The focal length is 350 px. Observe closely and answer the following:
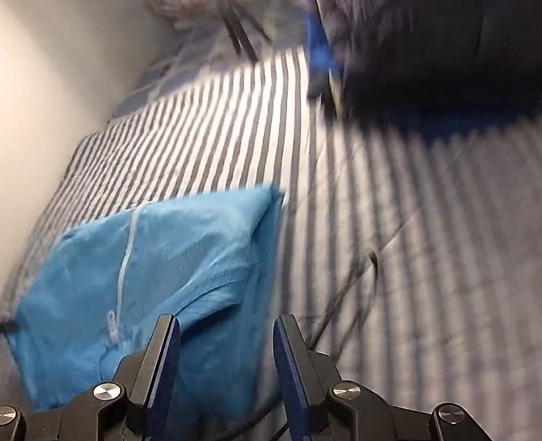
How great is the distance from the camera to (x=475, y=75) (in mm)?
302

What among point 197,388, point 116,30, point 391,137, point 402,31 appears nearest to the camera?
point 197,388

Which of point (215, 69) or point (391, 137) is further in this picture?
point (215, 69)

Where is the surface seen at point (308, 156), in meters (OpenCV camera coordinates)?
(0.046, -0.077, 0.425)

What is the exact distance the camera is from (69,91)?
30.50 inches

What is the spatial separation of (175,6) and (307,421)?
138.5 centimetres

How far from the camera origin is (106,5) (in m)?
0.94

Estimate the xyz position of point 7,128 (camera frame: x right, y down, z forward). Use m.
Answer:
(-0.561, -0.208, 0.590)

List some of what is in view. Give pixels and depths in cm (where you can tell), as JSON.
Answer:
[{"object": "bed cover", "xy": [491, 283], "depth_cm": 24.3}, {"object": "black cable", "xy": [340, 296]}]

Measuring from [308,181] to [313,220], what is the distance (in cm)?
5.7

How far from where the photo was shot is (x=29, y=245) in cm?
58.2

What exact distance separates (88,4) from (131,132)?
59.8 cm

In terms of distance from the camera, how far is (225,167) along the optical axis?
47.6 cm

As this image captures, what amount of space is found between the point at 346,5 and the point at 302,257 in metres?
0.29

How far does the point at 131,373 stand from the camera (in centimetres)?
8.3

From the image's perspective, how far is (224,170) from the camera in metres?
0.47

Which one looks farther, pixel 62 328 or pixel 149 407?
pixel 62 328

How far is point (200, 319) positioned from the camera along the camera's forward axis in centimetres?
26.4
